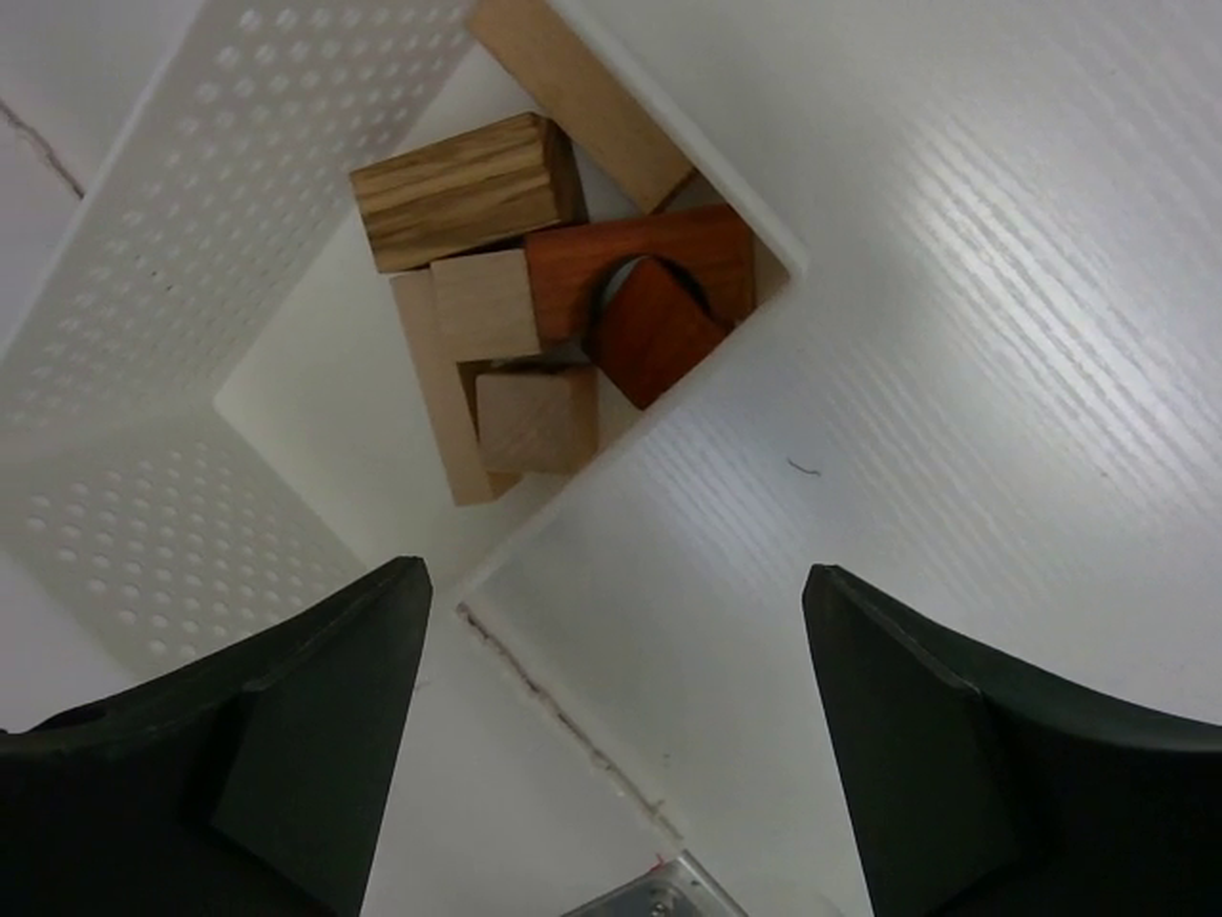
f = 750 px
Not the length, the width: how wide is the tan cube at <537, 411> in meters? 0.036
The tan cube at <537, 411> is how far from the camera in meters? 0.222
In this picture, how far from the camera is the pale tan rectangular block at <447, 383> in meters? 0.232
